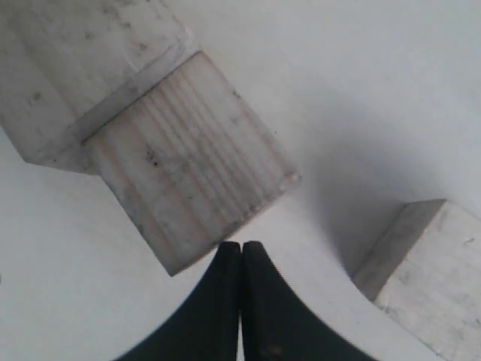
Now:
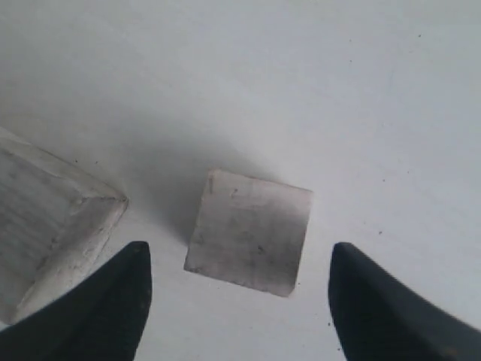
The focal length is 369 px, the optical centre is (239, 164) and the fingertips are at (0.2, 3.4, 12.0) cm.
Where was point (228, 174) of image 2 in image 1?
[467, 215]
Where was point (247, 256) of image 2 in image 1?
[457, 324]
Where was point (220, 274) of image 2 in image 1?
[415, 328]
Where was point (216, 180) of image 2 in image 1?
[451, 217]
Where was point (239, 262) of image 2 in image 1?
[444, 326]
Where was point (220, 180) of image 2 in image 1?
[456, 218]
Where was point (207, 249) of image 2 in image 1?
[410, 292]
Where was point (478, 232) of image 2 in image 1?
out of view
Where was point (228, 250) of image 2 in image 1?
[435, 305]
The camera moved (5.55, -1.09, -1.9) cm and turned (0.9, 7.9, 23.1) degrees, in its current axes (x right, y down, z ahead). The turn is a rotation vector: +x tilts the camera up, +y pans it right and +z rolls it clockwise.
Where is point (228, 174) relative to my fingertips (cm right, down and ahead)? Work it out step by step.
In image 1: (467, 215)
Lens distortion: small
With the camera's turn undone = (467, 215) rotated by (-0.9, -7.9, -23.1) degrees = (406, 140)
Parallax in x = 406 - 228 = 178 px
Pixels from centre = 406 - 239 = 167 px
Depth = (focal length * move right - pixels from centre * move ahead) / parallax = (369 * 5.55 - 167 * (-1.9)) / 178 = (2047.95 - (-317.3)) / 178 = 2365.25 / 178 = 13.3 cm
Right of the camera = (x - centre x) * depth / focal length = (228 - 239) * 13.3 / 369 = -0.4 cm
Down from the camera = (y - centre y) * depth / focal length = (174 - 164) * 13.3 / 369 = 0.4 cm
From the fingertips = (right, down, depth) - fingertips = (-0.4, 0.4, 13.3) - (0.2, 3.4, 12.0) = (-0.6, -3.0, 1.3) cm
Between the fingers? no
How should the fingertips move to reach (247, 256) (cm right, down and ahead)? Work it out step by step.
In image 1: (457, 324)
Lens distortion: small
With the camera's turn undone = (457, 324) rotated by (-0.9, -7.9, -23.1) degrees = (437, 236)
Parallax in x = 437 - 247 = 190 px
Pixels from centre = 437 - 239 = 198 px
Depth = (focal length * move right - pixels from centre * move ahead) / parallax = (369 * 5.55 - 198 * (-1.9)) / 190 = (2047.95 - (-376.2)) / 190 = 2424.15 / 190 = 12.8 cm
Right of the camera = (x - centre x) * depth / focal length = (247 - 239) * 12.8 / 369 = 0.3 cm
Down from the camera = (y - centre y) * depth / focal length = (256 - 164) * 12.8 / 369 = 3.2 cm
From the fingertips = (right, down, depth) - fingertips = (0.3, 3.2, 12.8) - (0.2, 3.4, 12.0) = (0.1, -0.2, 0.8) cm
Between the fingers? maybe
